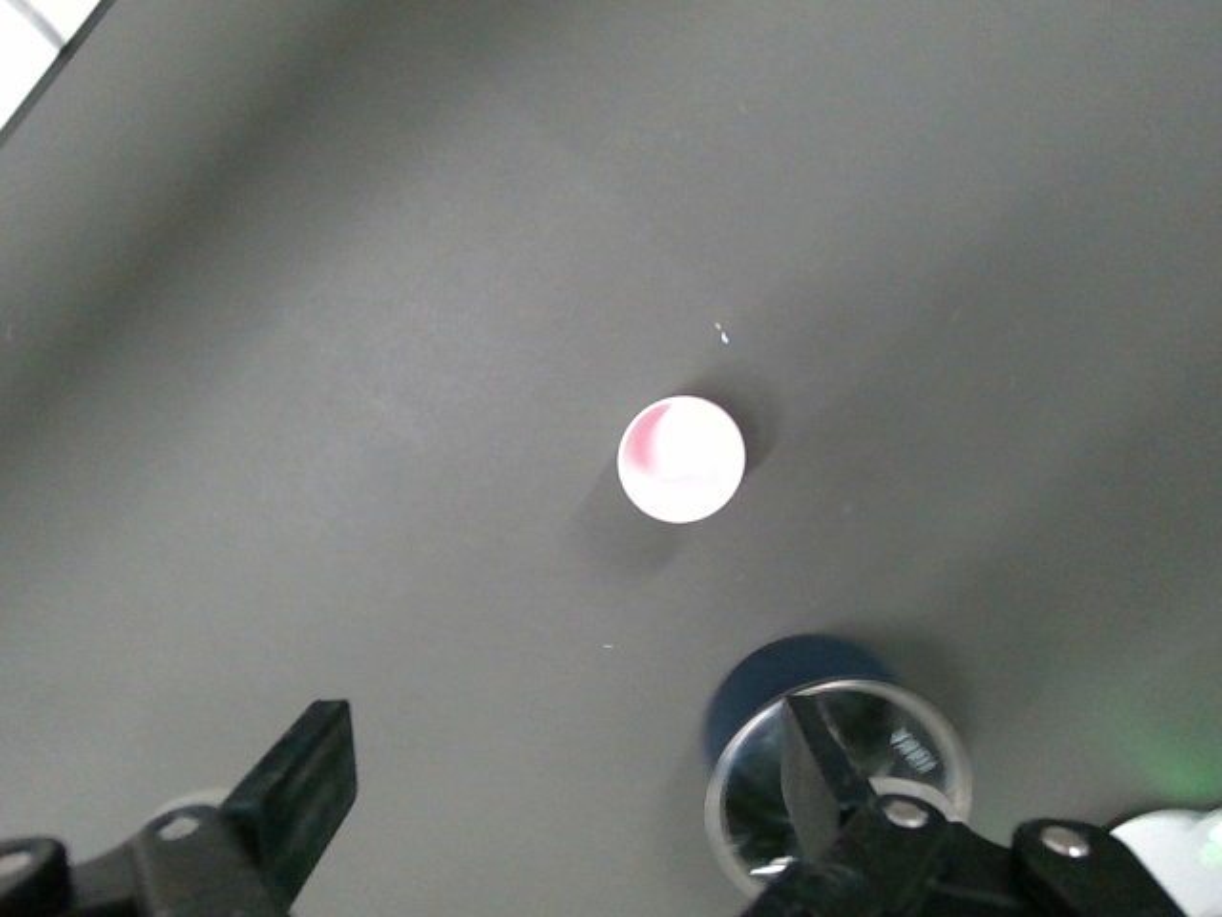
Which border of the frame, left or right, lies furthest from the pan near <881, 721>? left
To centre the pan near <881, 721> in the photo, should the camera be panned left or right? right
